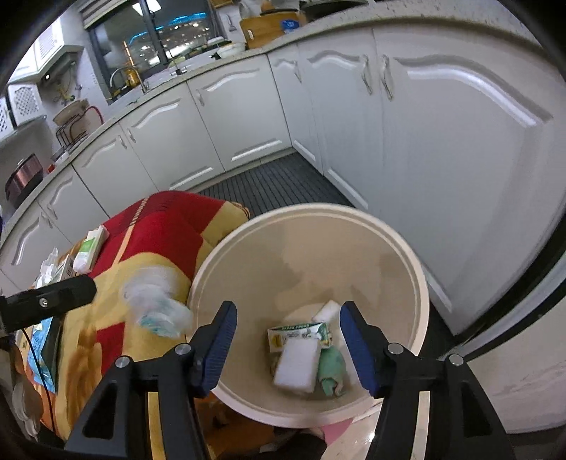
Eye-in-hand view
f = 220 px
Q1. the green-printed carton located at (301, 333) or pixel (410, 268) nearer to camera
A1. pixel (410, 268)

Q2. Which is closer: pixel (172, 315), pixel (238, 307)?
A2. pixel (172, 315)

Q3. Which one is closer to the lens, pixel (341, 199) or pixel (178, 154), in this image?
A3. pixel (341, 199)

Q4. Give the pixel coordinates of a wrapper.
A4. (156, 304)

